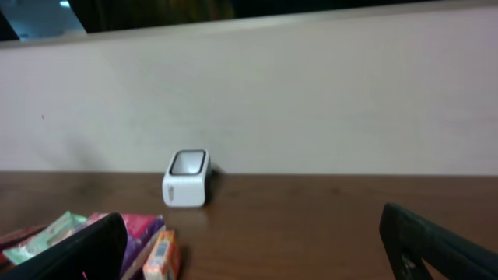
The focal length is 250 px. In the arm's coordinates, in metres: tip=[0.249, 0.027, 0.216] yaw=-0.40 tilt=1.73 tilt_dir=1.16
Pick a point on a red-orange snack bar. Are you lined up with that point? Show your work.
Red-orange snack bar: pixel (161, 267)
Going straight down, the gripper lands: below the image
Gap right in the image: about -0.115 m
Gap up in the image: about 0.170 m
Image right, in the arm's axes = (cos(yaw), sin(yaw)) = (cos(-0.40), sin(-0.40)) = (0.921, -0.389)
Image up, in the arm's axes = (-sin(yaw), cos(yaw)) = (0.389, 0.921)
Move = gap right * image right + gap up * image up = -0.115 * (0.921, -0.389) + 0.170 * (0.389, 0.921) = (-0.040, 0.201) m
Target = tip + move = (0.249, 0.027) + (-0.040, 0.201) = (0.209, 0.228) m
Distance to move = sqrt((-0.040)^2 + 0.201^2) = 0.205 m
Lined up (within 0.02 m)? 0.205 >= 0.02, so no
